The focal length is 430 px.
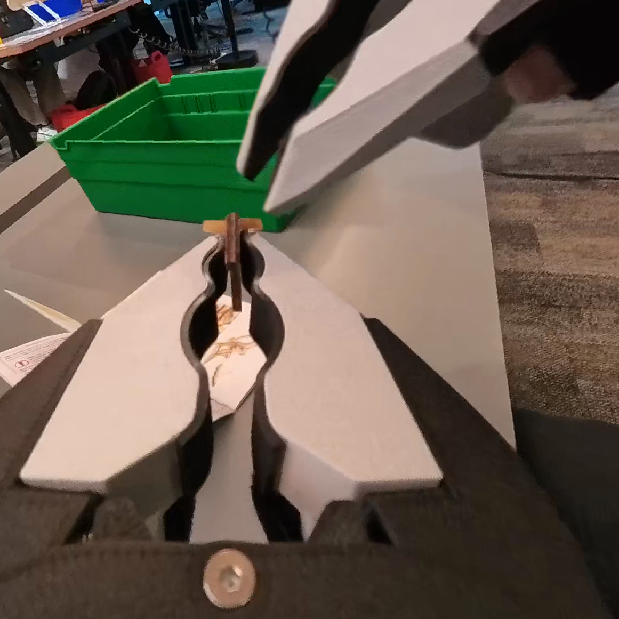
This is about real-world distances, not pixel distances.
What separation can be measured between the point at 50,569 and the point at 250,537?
200 millimetres

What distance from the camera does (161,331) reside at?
3.44 inches

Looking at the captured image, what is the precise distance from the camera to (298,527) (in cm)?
23.1

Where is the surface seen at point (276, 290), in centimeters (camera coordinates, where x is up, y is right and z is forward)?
(0.5, -0.9, 10.3)

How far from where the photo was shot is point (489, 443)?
0.252 feet

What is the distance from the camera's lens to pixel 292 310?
98 mm

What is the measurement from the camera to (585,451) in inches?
11.09

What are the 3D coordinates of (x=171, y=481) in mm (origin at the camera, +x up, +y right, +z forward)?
(-28, -23, 69)

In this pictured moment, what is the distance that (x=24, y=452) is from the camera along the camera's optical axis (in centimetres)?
6.2

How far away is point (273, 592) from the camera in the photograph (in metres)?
0.050

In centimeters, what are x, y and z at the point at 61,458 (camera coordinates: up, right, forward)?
(-2.3, -3.9, 6.2)

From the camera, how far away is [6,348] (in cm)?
34.3

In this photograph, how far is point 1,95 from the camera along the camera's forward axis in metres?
1.962
